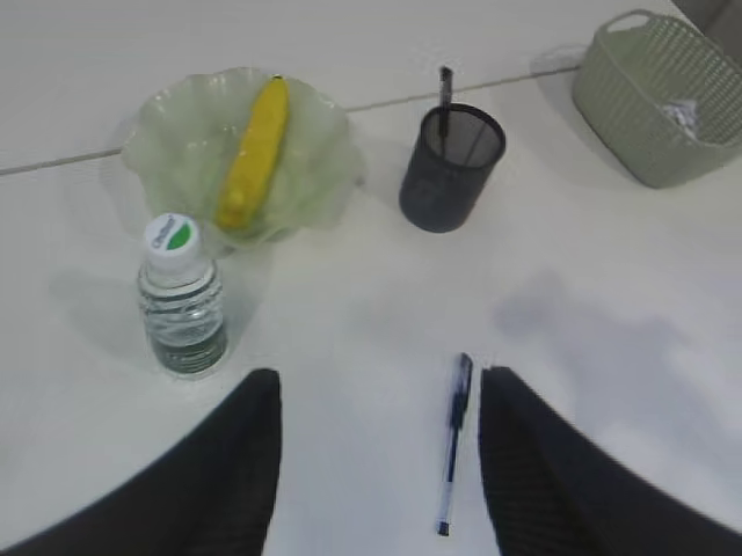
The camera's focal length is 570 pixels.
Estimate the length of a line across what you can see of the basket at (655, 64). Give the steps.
Physical size ≈ 21.0 cm
Edge pixels: (601, 26), (725, 163)
Size in pixels = √((725 - 601)² + (163 - 26)²) = 185 px
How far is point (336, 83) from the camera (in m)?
0.682
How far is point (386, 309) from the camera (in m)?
0.531
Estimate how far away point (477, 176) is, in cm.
52.0
